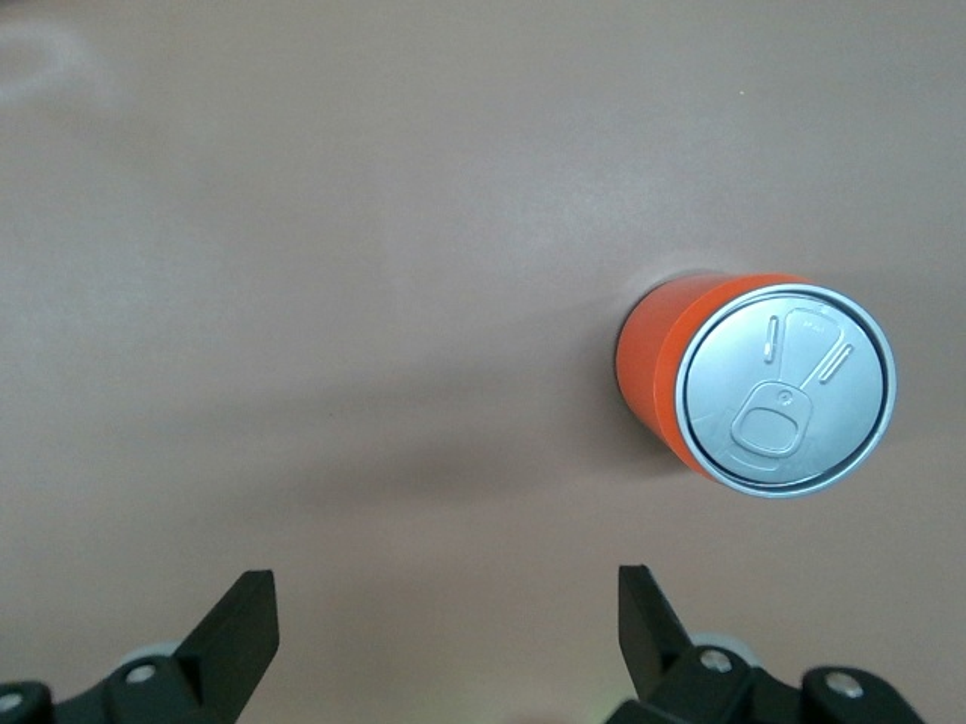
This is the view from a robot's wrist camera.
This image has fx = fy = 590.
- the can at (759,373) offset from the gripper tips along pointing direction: 28 cm
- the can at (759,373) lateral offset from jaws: 22 cm to the right
